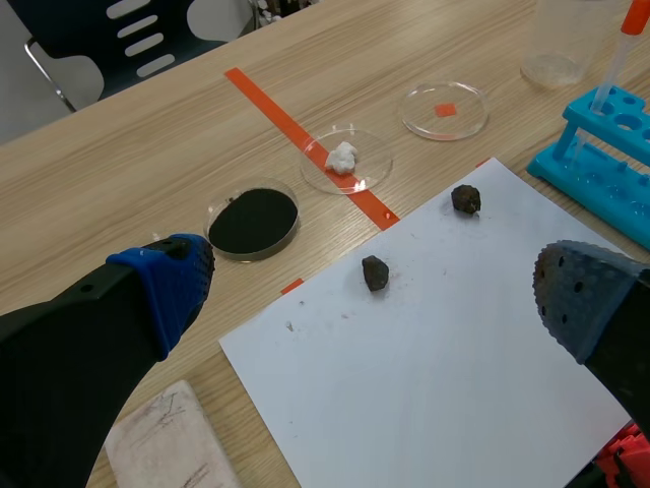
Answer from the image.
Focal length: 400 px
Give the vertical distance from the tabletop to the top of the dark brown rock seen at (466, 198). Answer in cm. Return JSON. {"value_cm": 2}
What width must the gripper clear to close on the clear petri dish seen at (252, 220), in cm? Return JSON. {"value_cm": 9}
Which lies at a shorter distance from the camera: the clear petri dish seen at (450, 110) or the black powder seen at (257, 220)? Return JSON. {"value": "black powder"}
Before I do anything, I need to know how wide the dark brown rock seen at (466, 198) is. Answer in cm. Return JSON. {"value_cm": 2}
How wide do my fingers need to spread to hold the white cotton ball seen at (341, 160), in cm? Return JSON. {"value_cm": 3}
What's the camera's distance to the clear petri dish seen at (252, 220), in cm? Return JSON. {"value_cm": 37}
